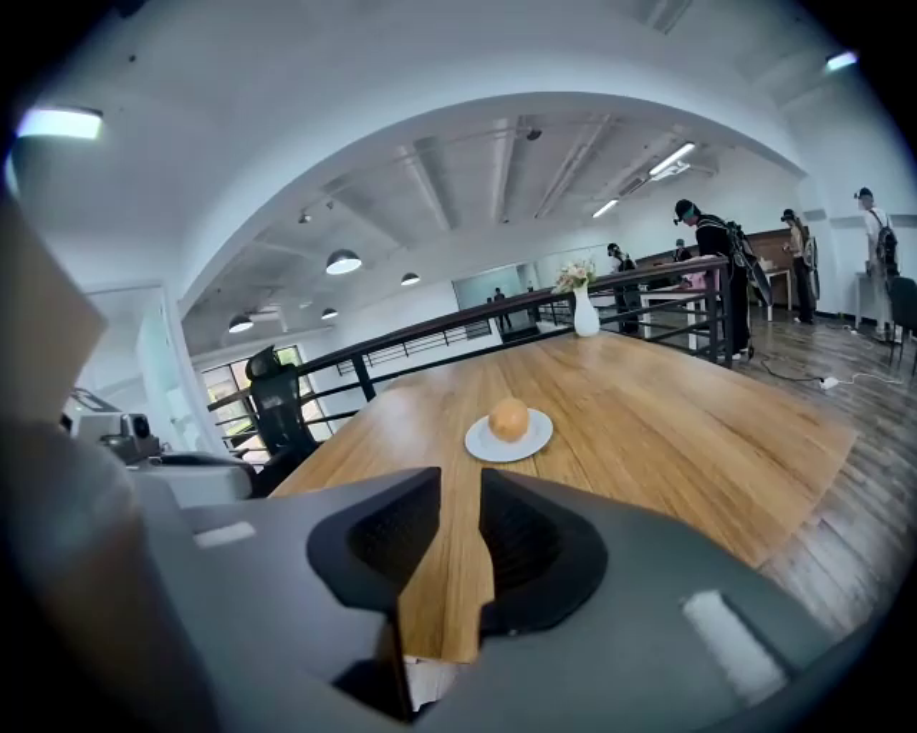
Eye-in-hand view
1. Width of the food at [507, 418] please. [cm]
Maybe 6.9 centimetres.
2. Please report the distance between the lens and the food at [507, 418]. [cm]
Maybe 33.1 centimetres.
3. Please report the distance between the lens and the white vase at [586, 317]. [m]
0.789 metres or so.
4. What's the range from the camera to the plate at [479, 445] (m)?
0.351 metres.
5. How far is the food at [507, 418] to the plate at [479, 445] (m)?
About 0.070 metres.
